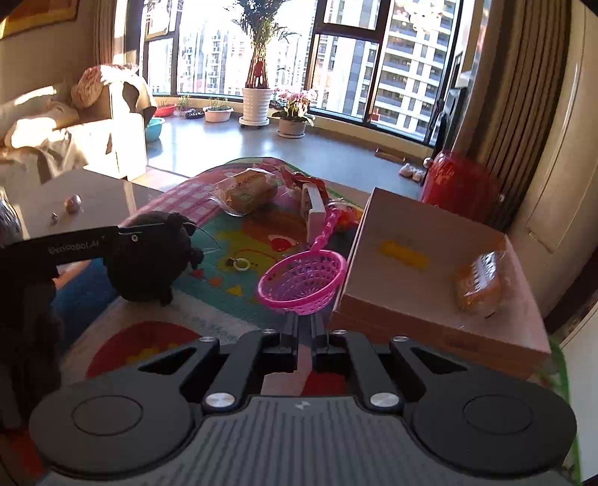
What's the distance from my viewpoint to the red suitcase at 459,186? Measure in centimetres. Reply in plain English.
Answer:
The distance from the camera to the red suitcase at 459,186 is 74.7 centimetres.
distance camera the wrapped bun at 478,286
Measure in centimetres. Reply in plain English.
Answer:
The distance from the camera to the wrapped bun at 478,286 is 25.8 centimetres.
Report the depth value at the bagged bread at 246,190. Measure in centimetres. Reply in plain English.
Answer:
Seen from the camera, the bagged bread at 246,190 lies at a depth of 35.6 centimetres.
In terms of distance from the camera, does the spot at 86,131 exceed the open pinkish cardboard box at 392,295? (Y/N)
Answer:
Y
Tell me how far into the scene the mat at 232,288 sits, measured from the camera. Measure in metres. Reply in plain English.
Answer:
The distance from the camera to the mat at 232,288 is 0.266 metres.
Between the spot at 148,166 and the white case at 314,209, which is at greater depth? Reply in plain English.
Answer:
Measured from the camera, the farther of the spot at 148,166 and the white case at 314,209 is the spot at 148,166.
